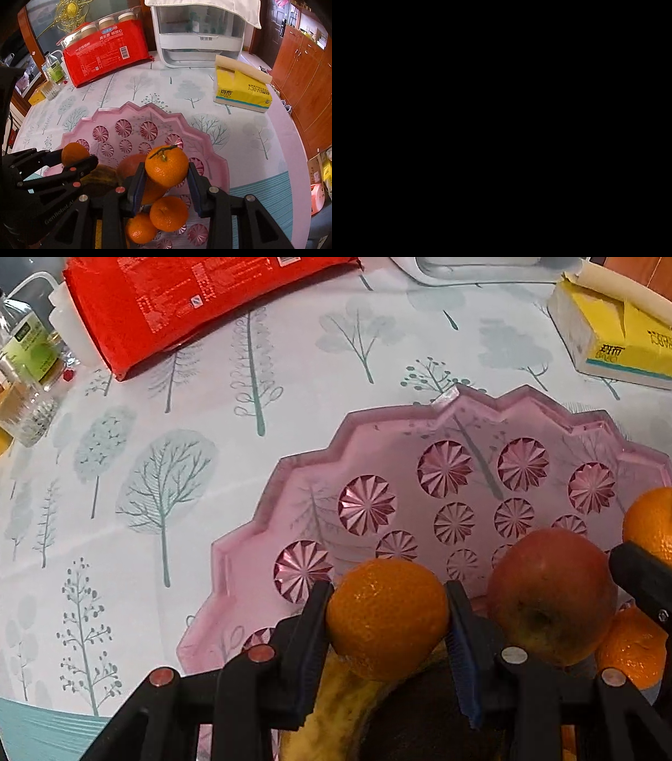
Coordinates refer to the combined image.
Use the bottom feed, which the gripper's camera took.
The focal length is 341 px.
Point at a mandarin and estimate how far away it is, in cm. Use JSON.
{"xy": [385, 628], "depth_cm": 8.8}
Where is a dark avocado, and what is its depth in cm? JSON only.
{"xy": [423, 744], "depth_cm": 10.7}
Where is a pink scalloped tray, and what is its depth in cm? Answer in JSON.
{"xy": [327, 467], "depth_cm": 14.8}
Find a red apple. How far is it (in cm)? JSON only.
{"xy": [550, 594], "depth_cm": 12.6}
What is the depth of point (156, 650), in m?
0.172
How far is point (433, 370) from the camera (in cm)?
25.3
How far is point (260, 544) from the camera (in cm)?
13.6
